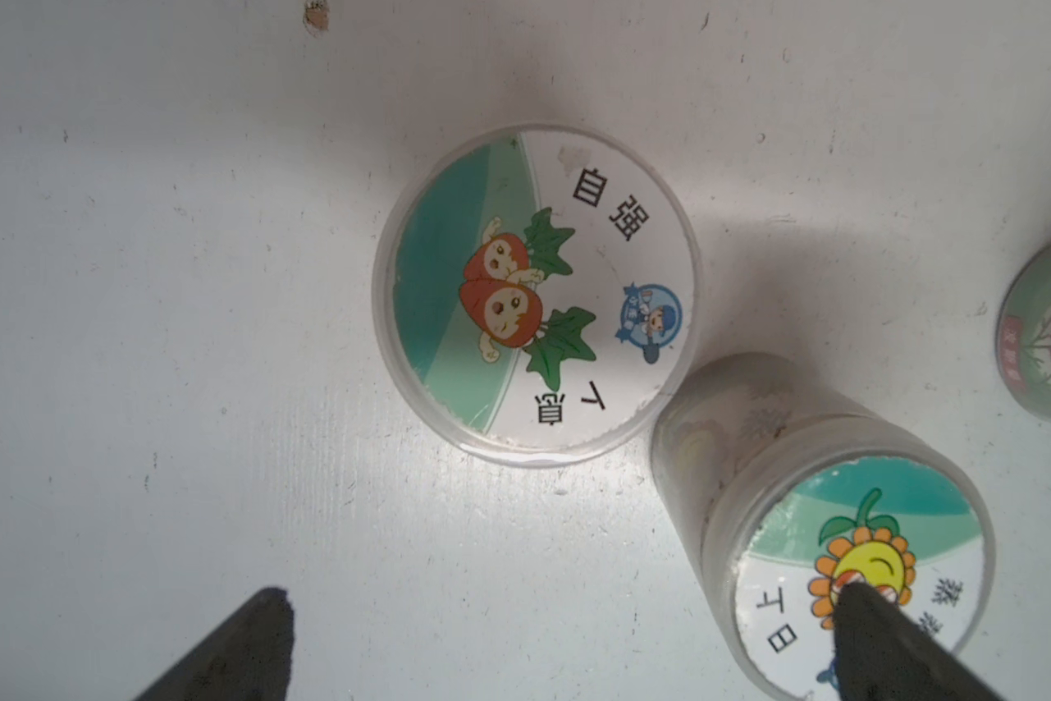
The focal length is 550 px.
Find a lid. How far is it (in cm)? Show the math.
Location: (534, 275)
Edges: (522, 464), (548, 127)
Size in the image = √((548 - 522)² + (464 - 127)²) = 338 px
Physical size ≈ 7.9 cm
Distance from the camera = focal length × physical size / size in the image = 550 × 7.9 / 338 = 12.9 cm
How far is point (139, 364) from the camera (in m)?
0.217
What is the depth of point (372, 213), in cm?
21.3
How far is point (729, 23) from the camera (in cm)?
21.0
